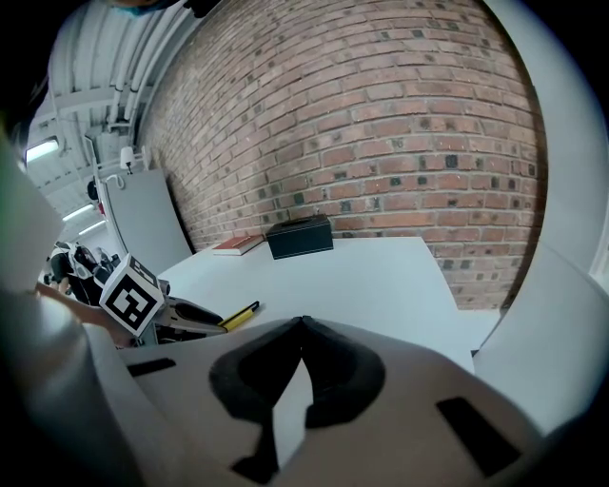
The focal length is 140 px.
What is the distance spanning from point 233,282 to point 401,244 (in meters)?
0.50

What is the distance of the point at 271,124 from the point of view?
0.45 metres

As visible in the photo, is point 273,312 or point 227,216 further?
point 227,216

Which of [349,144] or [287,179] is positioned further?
[287,179]

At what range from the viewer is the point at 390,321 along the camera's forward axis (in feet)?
0.59

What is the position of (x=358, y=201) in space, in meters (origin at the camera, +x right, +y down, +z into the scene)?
(0.180, -0.145, 0.454)

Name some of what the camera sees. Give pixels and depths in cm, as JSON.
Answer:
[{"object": "knife", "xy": [240, 313], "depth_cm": 24.2}]

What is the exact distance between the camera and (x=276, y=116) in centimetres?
42.6

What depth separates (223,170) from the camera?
638 mm

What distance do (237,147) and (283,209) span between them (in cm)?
36.7

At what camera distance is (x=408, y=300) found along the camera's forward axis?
20.2cm

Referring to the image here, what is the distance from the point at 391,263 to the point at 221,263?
2.015 feet

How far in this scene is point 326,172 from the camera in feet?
1.50

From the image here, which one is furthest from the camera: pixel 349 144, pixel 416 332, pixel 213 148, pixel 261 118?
pixel 213 148

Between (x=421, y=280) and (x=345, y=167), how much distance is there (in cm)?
38.4

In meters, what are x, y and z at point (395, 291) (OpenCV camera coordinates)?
(0.166, 0.086, 0.230)

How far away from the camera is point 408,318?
0.567 ft

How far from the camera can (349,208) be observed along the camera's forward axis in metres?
0.48
